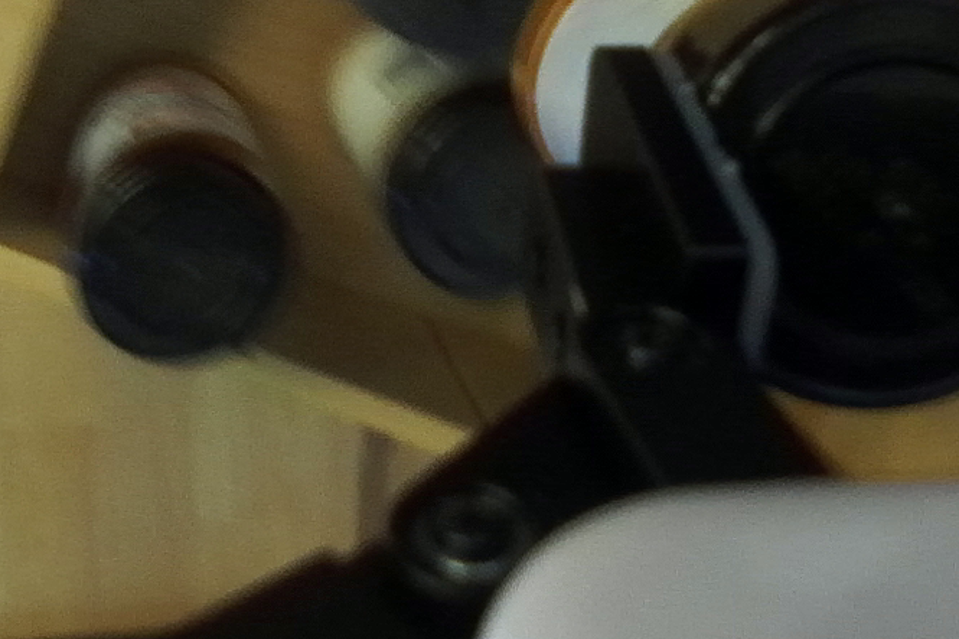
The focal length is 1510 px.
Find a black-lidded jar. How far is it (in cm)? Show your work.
Position in the image: (178, 222)
Edge pixels: (71, 212), (283, 212)
Apparent size = 283 − 71 = 212 px
Real size ≈ 4.1 cm
Distance from the camera = focal length × real size / apparent size = 1510 × 4.1 / 212 = 29.2 cm
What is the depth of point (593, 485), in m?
0.115
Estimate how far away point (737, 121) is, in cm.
15.0
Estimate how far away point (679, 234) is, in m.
0.134
